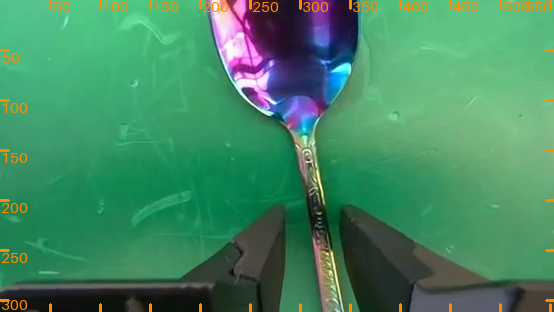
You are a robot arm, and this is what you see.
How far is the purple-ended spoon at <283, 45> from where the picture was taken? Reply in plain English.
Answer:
That's 9.6 cm.
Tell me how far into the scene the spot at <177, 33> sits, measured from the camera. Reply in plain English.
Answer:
Around 10.3 cm.
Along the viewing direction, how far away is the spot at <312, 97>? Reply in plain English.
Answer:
10.0 cm, roughly.
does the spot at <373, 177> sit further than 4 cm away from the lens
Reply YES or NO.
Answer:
YES
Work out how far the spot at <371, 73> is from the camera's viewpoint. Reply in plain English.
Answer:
Depth: 10.4 cm.
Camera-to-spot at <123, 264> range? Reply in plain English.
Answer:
I'd estimate 11.3 cm.
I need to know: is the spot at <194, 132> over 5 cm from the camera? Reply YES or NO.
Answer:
YES
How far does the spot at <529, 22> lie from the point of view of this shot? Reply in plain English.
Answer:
10.2 cm.
